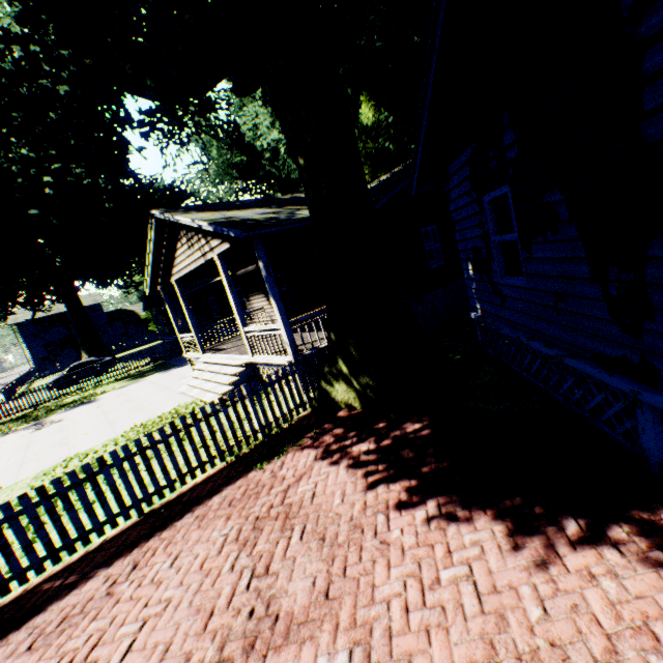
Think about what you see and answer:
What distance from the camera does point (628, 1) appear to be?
2529 mm

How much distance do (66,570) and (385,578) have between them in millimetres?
4830

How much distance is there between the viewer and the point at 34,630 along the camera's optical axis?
3992 millimetres

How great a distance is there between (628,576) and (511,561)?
0.87 metres

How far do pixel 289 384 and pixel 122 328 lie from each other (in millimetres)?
55700

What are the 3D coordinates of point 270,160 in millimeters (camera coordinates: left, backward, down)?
(8244, -45094, -23322)

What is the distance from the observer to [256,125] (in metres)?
44.8

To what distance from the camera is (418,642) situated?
107 inches

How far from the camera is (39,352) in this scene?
153ft

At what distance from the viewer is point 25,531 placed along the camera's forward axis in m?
4.77

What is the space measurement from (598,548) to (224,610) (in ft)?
12.3

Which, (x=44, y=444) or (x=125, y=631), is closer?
(x=125, y=631)

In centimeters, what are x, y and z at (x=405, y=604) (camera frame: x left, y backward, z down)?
(-68, -305, 251)

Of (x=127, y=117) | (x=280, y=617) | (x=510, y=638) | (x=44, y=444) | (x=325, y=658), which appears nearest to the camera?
(x=510, y=638)

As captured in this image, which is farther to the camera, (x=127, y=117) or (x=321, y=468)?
(x=127, y=117)

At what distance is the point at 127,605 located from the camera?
3.95 meters

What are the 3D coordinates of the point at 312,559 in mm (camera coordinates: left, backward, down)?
(221, -3820, 2632)

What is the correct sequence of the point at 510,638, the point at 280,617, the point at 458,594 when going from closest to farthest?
the point at 510,638
the point at 458,594
the point at 280,617

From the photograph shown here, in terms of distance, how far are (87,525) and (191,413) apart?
2.58 metres

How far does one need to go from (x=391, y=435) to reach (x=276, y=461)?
2.18 metres

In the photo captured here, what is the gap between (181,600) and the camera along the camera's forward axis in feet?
12.5

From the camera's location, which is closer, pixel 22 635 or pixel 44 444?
pixel 22 635

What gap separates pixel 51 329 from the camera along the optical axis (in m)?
47.4
